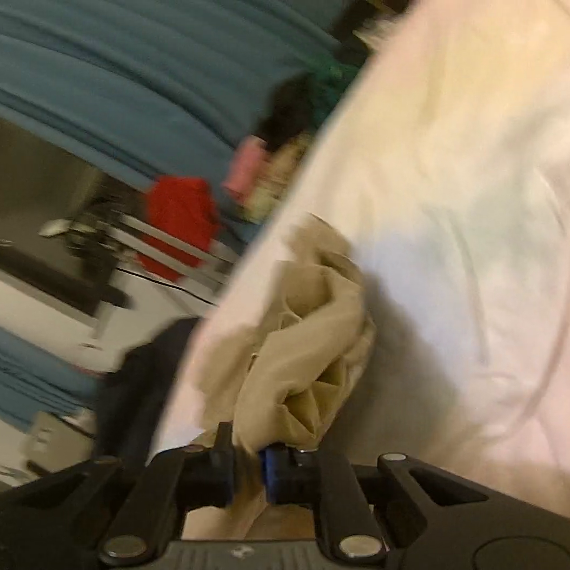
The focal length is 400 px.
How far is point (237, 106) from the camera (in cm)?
140.9
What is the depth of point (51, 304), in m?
1.830
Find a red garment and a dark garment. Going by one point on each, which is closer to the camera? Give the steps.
Red garment: pixel (181, 208), depth: about 127.9 cm
Dark garment: pixel (133, 393), depth: about 68.3 cm
Depths: 68.3 < 127.9
Closer: dark garment
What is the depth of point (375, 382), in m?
0.289
